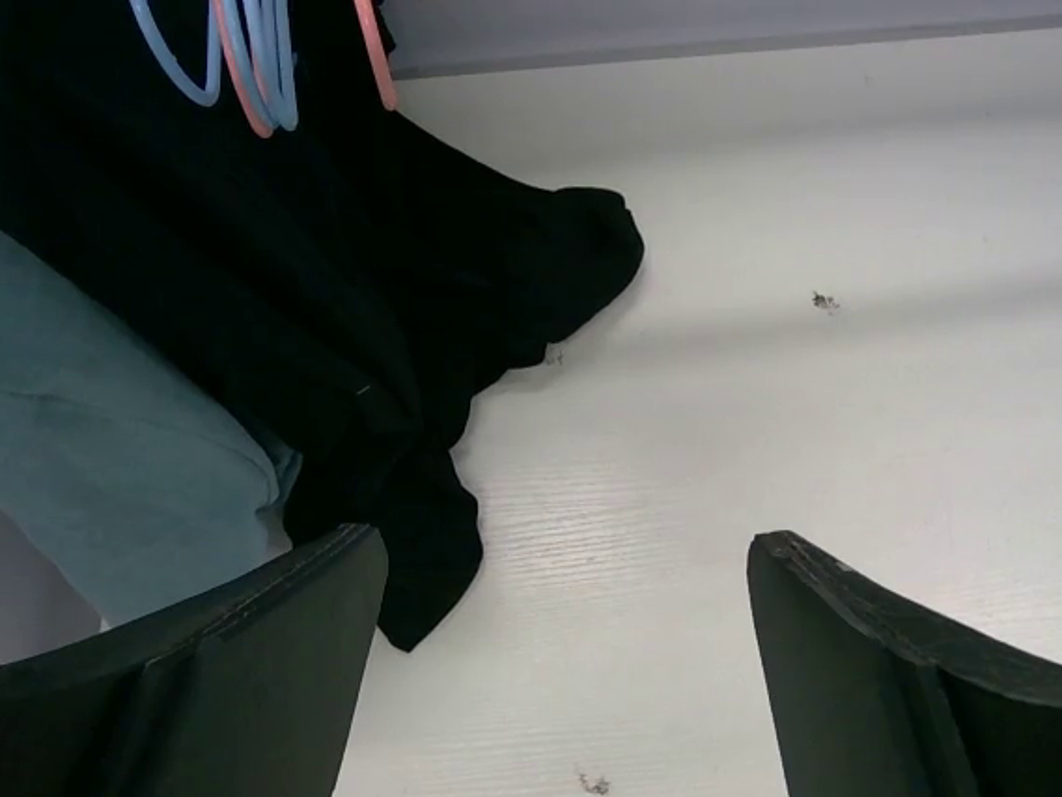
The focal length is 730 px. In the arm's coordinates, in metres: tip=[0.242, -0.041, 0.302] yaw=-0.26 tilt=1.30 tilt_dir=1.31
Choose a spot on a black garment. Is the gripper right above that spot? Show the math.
Black garment: pixel (342, 312)
Where the gripper would land: (583, 696)
Error right in the image ≈ -0.105 m
Error up in the image ≈ 0.142 m
Image right, in the arm's axes = (cos(yaw), sin(yaw)) = (cos(-0.26), sin(-0.26)) = (0.966, -0.257)
Image up, in the arm's axes = (-sin(yaw), cos(yaw)) = (0.257, 0.966)
Move = error right × image right + error up × image up = -0.105 × (0.966, -0.257) + 0.142 × (0.257, 0.966) = (-0.065, 0.164) m
Target = tip + move = (0.242, -0.041) + (-0.065, 0.164) = (0.177, 0.123) m
Distance to move = √((-0.065)² + 0.164²) = 0.176 m
Lined up (within 0.02 m)? 0.176 ≥ 0.02, so no
